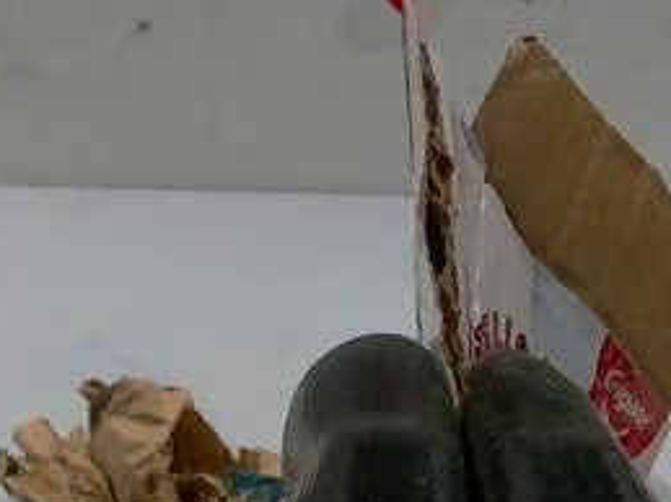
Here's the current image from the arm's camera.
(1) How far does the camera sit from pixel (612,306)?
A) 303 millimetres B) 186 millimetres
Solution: B)
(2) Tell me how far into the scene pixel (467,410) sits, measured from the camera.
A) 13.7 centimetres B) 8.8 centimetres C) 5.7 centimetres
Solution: B)
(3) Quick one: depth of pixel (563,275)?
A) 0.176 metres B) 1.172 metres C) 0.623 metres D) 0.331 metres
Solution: A)
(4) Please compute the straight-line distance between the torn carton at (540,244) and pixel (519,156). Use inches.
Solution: 0.6 inches
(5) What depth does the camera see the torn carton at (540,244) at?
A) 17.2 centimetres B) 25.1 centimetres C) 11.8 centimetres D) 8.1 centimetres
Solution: A)
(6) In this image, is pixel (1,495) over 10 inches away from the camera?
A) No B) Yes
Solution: B)
